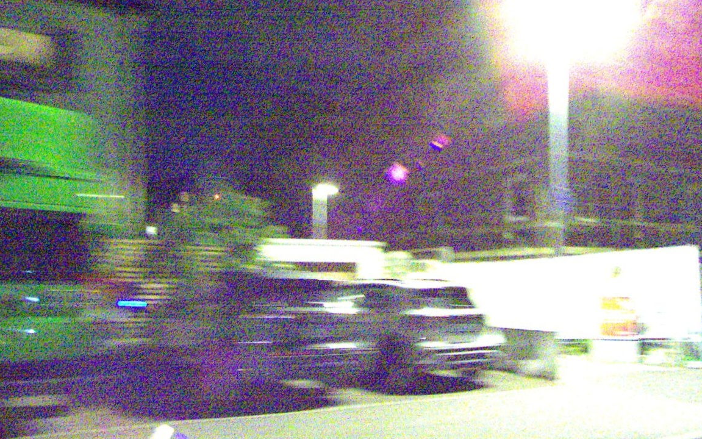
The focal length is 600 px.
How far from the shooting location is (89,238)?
5.81 m

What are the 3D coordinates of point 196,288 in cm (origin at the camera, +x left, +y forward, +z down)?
(226, 857, 96)

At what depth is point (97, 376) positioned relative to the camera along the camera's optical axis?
562cm

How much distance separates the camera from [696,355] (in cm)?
1205

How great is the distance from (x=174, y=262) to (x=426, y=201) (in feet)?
40.4

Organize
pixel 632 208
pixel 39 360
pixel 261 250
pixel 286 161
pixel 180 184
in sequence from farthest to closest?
pixel 180 184 > pixel 286 161 > pixel 632 208 > pixel 261 250 > pixel 39 360

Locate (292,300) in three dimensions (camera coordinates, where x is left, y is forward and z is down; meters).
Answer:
(0.73, 7.31, 0.96)

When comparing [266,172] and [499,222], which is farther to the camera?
[266,172]

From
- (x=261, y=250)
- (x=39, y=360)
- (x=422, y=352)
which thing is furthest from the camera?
(x=261, y=250)

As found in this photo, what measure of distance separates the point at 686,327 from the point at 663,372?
1.85 metres

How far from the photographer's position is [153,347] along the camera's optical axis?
379 inches

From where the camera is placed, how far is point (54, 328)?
550 centimetres

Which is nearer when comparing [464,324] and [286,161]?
[464,324]

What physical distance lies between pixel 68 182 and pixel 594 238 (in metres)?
17.9

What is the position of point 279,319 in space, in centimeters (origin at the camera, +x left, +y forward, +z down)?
(87, 703, 114)

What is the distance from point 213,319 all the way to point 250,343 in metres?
1.00

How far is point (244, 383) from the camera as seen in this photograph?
7920mm

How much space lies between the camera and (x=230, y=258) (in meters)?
11.8

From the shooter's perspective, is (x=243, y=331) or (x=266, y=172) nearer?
(x=243, y=331)

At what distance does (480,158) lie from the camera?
66.7ft

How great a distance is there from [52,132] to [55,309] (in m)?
1.68

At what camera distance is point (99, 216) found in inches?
232

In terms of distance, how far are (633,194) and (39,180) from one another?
20.5 metres
